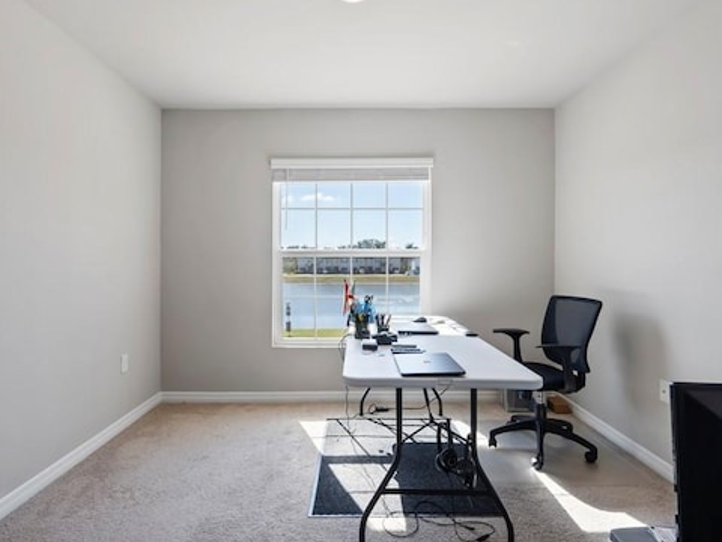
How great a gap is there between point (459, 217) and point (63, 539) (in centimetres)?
328

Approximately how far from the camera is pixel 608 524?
217cm

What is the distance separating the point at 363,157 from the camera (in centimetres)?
377

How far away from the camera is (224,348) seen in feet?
12.6

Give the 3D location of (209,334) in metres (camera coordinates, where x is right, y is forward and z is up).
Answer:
(-1.29, 3.82, -0.54)

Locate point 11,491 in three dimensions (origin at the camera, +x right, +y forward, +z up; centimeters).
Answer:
(-171, 220, -107)

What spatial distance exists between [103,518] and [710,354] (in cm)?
306

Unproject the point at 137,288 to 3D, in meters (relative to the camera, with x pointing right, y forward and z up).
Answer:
(-1.71, 3.41, -0.13)

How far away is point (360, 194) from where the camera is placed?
3.86m

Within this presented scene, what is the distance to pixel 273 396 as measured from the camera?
12.6 feet

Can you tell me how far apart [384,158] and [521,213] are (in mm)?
1252

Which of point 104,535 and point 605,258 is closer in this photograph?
point 104,535

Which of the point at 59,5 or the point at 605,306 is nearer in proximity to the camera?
the point at 59,5

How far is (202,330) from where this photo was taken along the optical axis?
382cm

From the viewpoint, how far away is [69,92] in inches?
100

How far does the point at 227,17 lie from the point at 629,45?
2375 millimetres

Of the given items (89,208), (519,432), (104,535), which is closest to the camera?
(104,535)

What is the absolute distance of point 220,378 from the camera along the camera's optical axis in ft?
12.6

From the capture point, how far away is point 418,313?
3.90 m

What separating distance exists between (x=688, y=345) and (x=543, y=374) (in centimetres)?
82

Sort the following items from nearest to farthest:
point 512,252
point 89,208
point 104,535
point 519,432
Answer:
point 104,535 < point 89,208 < point 519,432 < point 512,252

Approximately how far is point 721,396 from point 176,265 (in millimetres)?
3710

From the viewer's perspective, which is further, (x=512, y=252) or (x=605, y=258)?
(x=512, y=252)
